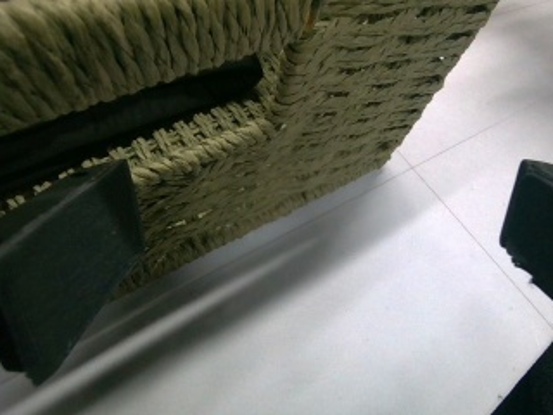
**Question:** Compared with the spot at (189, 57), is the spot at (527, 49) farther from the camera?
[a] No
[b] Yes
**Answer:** b

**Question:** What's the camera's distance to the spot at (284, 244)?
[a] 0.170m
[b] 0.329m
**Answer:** a

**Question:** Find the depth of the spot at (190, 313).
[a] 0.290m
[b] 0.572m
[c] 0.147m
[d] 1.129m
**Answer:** c

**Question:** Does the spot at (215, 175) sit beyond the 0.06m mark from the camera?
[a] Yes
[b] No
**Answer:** a

